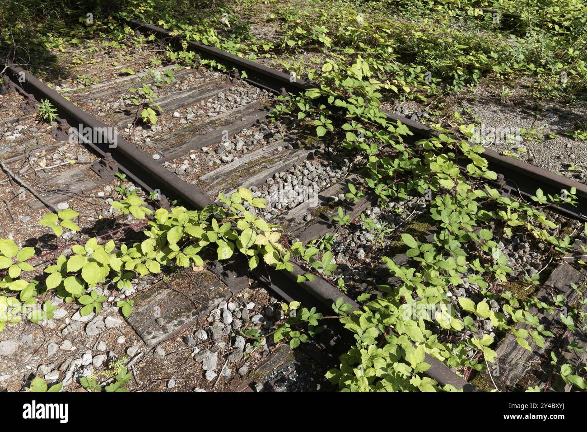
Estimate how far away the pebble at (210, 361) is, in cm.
272.1
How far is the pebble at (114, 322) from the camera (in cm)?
292.8
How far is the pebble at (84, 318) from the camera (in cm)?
293.4
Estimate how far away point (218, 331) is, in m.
2.916
